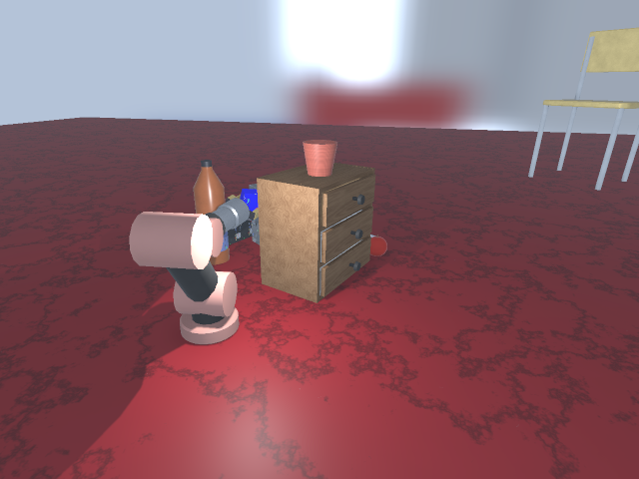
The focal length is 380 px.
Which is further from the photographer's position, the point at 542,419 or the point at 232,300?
the point at 232,300

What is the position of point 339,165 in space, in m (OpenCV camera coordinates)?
(0.061, -0.221, 1.131)

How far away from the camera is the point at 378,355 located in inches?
31.05

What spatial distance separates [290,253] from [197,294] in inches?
11.06

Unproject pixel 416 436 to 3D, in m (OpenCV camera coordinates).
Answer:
(0.155, 0.314, 0.607)

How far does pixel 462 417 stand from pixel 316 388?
0.256 metres

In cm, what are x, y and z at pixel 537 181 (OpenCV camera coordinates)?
(132.5, -35.5, 231.7)

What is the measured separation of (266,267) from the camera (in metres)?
1.037

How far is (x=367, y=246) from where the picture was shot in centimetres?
115.1

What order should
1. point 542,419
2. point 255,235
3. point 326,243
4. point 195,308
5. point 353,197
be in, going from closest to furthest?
point 542,419 < point 195,308 < point 326,243 < point 353,197 < point 255,235

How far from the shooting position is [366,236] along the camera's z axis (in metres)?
1.157

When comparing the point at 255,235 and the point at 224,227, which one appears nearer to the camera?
the point at 224,227

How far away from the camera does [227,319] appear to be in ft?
2.754

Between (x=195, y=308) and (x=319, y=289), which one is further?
(x=319, y=289)

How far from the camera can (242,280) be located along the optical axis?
3.545ft

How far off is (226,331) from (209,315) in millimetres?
50

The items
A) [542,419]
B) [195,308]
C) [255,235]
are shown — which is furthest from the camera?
[255,235]

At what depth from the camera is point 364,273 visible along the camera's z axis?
1.132 metres

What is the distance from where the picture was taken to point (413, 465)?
56.1cm

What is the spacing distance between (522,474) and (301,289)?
0.595 m

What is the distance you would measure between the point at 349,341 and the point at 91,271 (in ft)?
2.620

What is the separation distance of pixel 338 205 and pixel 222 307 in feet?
1.206

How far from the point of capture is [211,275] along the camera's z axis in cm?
75.6
